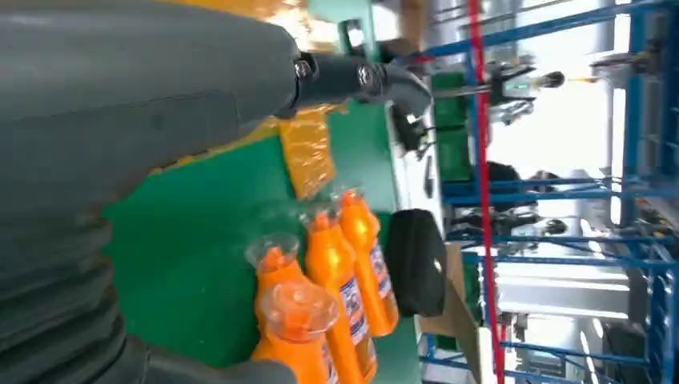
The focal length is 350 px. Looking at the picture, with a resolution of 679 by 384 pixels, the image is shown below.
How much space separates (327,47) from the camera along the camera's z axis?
618 mm

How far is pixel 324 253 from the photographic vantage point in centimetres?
48.3

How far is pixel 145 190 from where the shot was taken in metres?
0.300
